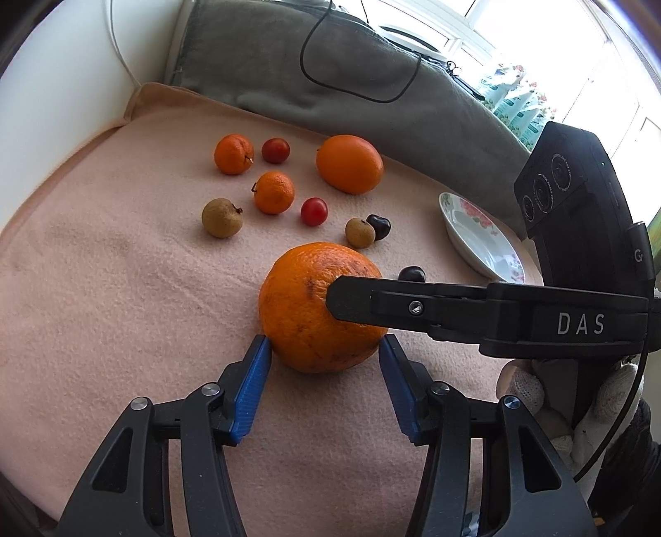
> Camera distance of point (252, 408)?
around 8.2 cm
> How far is the grey cushion seen at (314, 62) to point (167, 130)?
around 20.7 cm
> Camera-to-white flowered plate seen at (481, 236) range?
around 35.5 cm
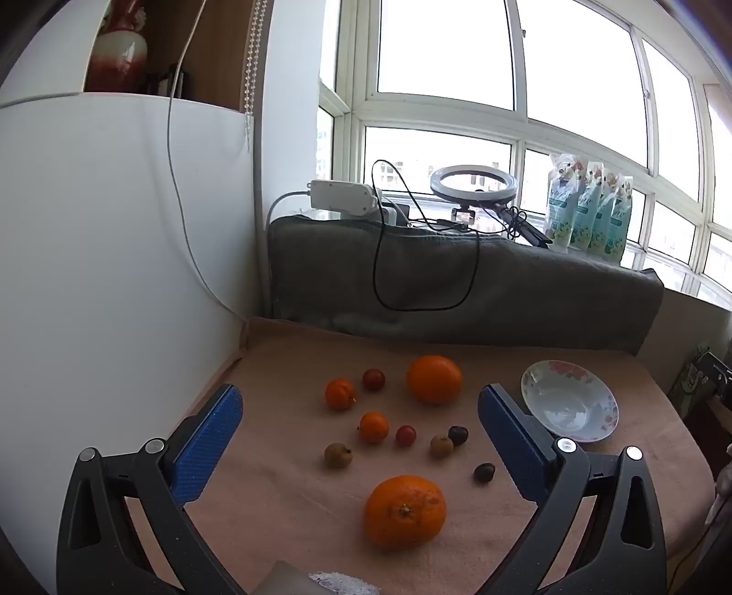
> Camera distance of the desk seen at (284, 494)?
around 22.7 cm
> How far is the floral-rimmed plate seen at (570, 401) to the desk seen at (284, 494)?
around 41.8 cm
> Camera-to-large orange seen at (405, 511) range?
around 17.9 cm
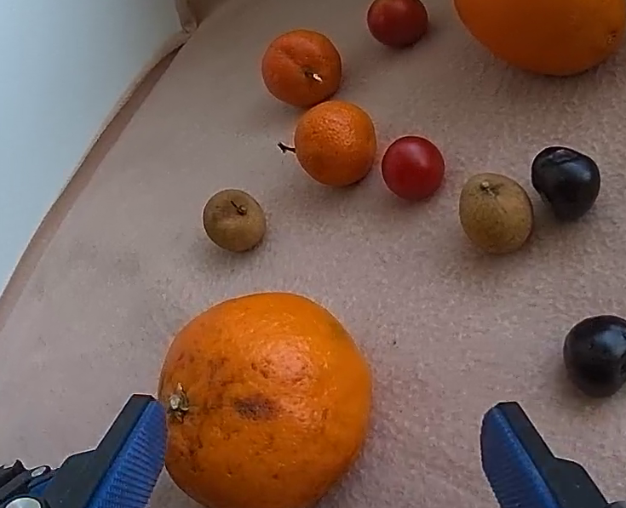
> Camera distance of point (384, 298)?
around 18.6 cm
> How far is point (598, 289) to point (596, 359)?
around 3.2 cm
> Camera-to-point (81, 97) range?
around 36.2 cm
